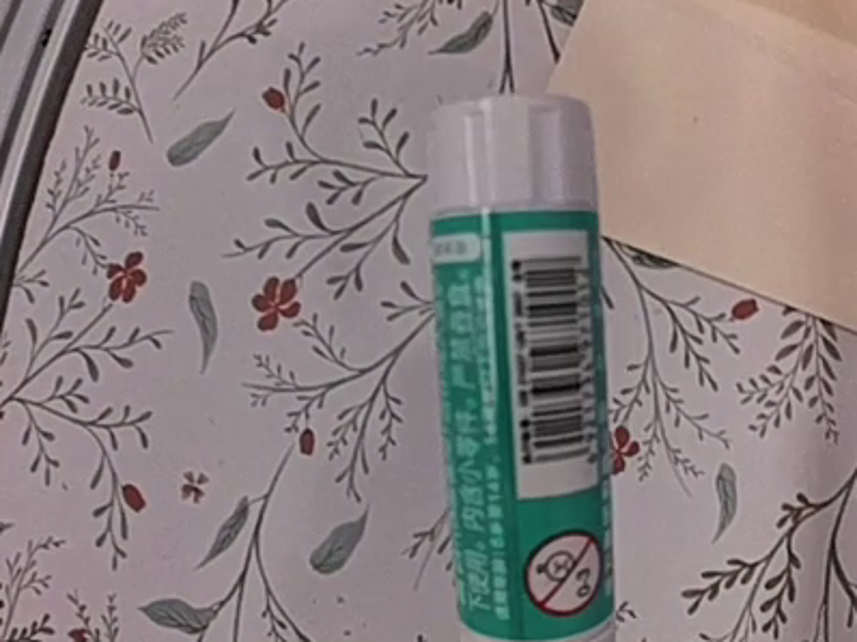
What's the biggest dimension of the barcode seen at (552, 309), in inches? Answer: The physical length of the barcode seen at (552, 309) comes to roughly 0.8 in.
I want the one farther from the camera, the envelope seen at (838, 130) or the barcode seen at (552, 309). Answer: Of the envelope seen at (838, 130) and the barcode seen at (552, 309), the one farther from the camera is the envelope.
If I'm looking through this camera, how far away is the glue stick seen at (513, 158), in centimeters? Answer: The distance from the camera to the glue stick seen at (513, 158) is 7.5 cm.
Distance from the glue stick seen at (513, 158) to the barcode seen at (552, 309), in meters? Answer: The distance from the barcode seen at (552, 309) to the glue stick seen at (513, 158) is 0.016 m.
